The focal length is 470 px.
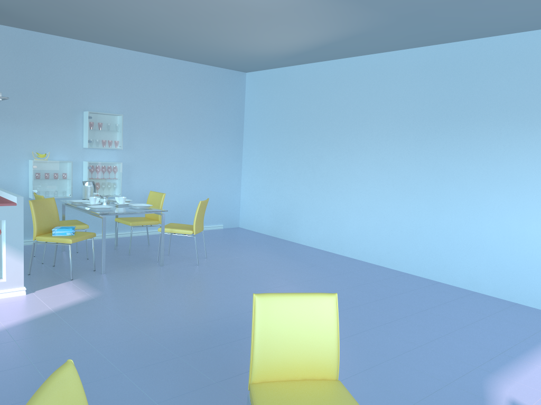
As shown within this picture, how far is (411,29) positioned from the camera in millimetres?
4494

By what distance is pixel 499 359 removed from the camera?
3.02 meters

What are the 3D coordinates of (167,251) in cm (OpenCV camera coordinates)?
(-124, 59, 564)

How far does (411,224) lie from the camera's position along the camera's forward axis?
16.9 feet

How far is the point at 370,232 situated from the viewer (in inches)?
220

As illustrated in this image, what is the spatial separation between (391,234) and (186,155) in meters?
3.23

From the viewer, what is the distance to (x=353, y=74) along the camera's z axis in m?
5.86

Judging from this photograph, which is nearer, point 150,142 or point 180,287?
point 180,287

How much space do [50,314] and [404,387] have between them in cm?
248

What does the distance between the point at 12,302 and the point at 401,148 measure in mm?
4055

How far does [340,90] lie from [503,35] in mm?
1997

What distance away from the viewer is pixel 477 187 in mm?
4559

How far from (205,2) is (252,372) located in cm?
329

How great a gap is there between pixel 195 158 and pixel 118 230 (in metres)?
1.55

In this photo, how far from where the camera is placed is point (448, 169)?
4798mm

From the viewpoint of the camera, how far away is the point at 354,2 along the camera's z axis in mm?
3814

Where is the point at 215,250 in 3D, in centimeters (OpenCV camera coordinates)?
(-69, 60, 587)

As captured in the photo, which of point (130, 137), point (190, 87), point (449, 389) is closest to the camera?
point (449, 389)

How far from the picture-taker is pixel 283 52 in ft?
19.1

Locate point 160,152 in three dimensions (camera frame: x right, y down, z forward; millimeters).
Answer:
(-1560, -707, 6635)

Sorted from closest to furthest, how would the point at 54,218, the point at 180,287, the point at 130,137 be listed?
the point at 180,287 < the point at 54,218 < the point at 130,137

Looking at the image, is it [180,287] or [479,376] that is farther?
[180,287]

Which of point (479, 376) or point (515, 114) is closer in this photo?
point (479, 376)
